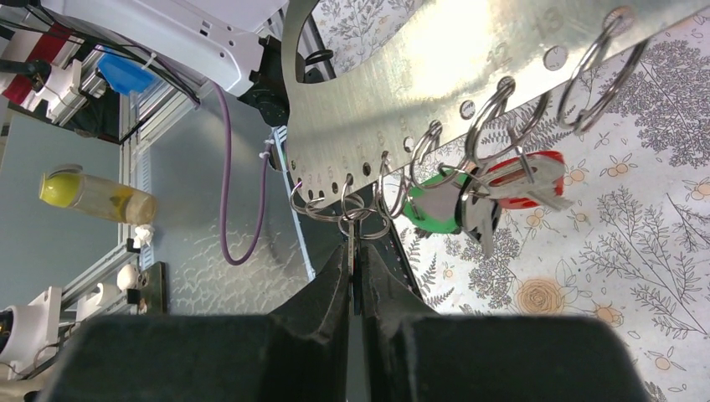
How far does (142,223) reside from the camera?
72.6 cm

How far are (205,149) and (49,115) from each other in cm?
85.0

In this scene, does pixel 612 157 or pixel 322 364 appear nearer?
pixel 322 364

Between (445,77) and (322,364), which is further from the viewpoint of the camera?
(445,77)

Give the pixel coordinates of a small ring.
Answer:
[358, 219]

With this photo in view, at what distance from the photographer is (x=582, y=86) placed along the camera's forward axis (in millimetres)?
377

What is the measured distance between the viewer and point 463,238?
0.394m

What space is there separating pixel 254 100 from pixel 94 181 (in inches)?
16.54

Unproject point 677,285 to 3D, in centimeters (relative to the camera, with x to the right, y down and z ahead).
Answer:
(26.3, 6.6, 29.5)

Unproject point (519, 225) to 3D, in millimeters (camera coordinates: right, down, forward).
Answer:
(165, 21, 371)

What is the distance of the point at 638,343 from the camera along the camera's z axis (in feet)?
0.976

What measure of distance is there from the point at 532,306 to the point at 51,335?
3.002 feet

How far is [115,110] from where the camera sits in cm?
129.2

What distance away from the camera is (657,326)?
294 mm

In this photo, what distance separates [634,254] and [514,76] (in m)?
0.332

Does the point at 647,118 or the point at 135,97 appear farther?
the point at 135,97

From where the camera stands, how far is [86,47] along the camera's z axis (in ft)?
4.009

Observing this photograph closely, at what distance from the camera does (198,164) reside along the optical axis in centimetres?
69.9
